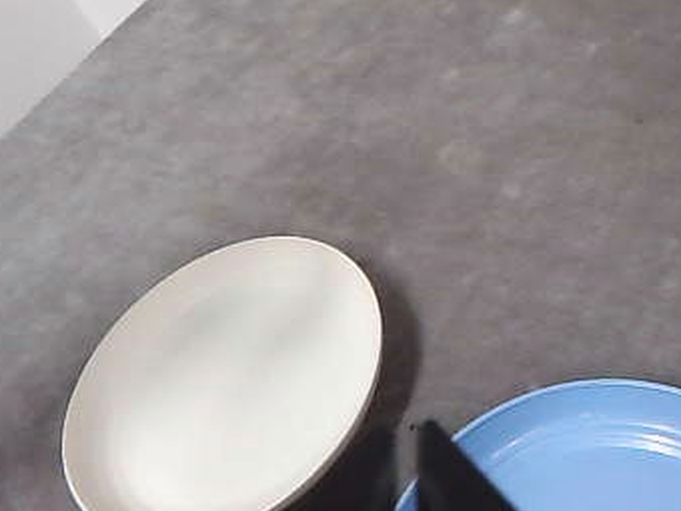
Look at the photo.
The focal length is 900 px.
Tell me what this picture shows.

It shows an empty off-white dish and a partly visible blue plate on a grey, stone-like surface, with dark gripper tips at the bottom edge.

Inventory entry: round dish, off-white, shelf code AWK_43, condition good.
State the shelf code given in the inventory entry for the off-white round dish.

The shelf code is AWK_43.

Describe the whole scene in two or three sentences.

A mottled grey surface fills most of the view, with a white area in the upper left corner. An empty cream-coloured dish sits at the lower left, and a shiny blue plate is cut off by the lower right corner. Blurry dark shapes, likely the gripper's tips, poke in from the bottom between them.

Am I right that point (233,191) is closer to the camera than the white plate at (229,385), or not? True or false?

False

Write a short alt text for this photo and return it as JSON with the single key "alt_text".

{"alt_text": "A cream-white round dish and part of a blue plate on a mottled grey surface"}

